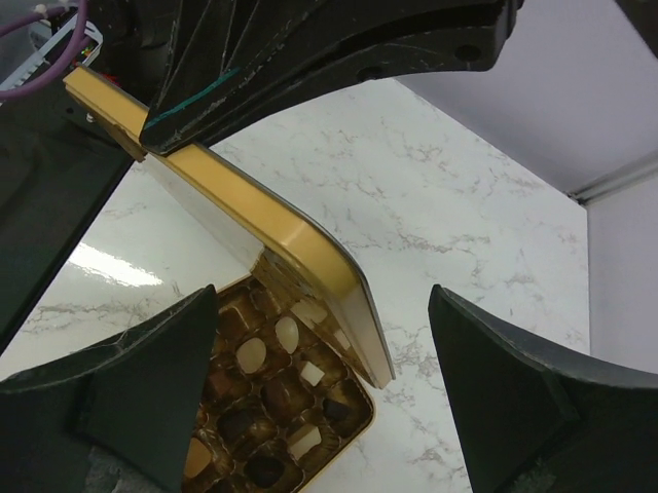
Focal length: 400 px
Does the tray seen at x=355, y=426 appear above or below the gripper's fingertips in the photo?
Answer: below
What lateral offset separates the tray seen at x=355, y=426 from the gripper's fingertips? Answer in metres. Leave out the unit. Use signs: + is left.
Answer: -0.028
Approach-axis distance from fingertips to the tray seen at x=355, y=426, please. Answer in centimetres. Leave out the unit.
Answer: 3.4
